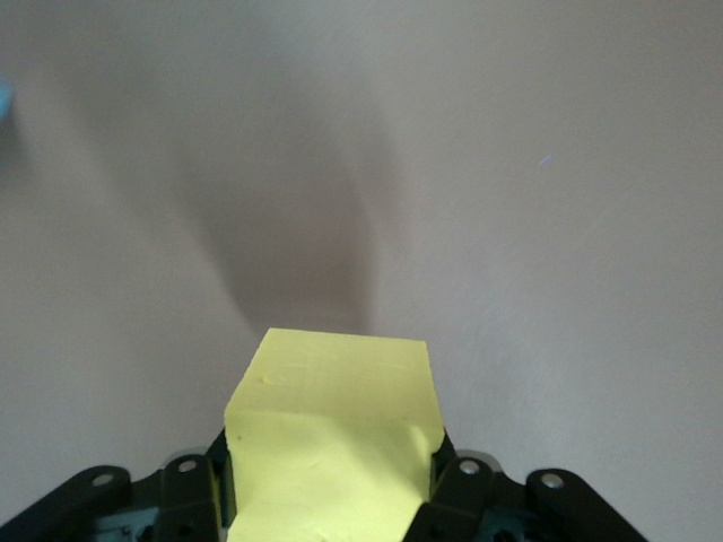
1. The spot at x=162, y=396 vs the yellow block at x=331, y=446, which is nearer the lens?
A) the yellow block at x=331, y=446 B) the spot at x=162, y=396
A
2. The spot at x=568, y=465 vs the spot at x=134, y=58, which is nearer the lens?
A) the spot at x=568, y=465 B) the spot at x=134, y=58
B
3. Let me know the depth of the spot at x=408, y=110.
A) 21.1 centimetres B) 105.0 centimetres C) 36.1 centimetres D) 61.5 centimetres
A
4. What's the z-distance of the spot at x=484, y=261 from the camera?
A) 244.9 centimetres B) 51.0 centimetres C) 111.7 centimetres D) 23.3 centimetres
D
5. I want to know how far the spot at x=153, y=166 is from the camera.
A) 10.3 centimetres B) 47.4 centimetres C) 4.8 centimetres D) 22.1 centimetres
D
